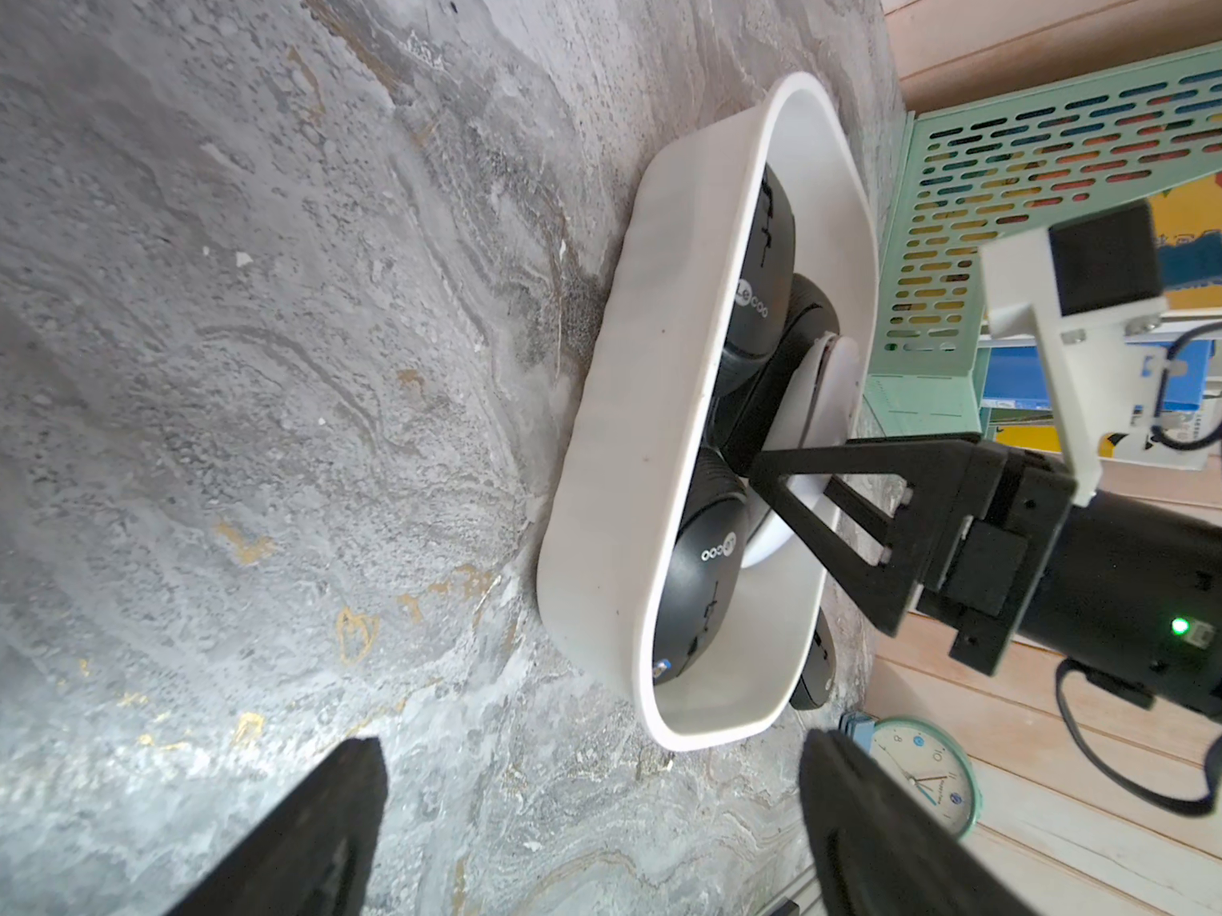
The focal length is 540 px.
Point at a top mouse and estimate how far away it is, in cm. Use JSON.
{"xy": [758, 318], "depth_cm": 20.3}
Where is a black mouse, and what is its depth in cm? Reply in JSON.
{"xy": [816, 698], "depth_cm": 42.1}
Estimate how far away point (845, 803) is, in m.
0.08
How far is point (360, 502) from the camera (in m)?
0.16
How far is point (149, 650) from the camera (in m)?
0.13
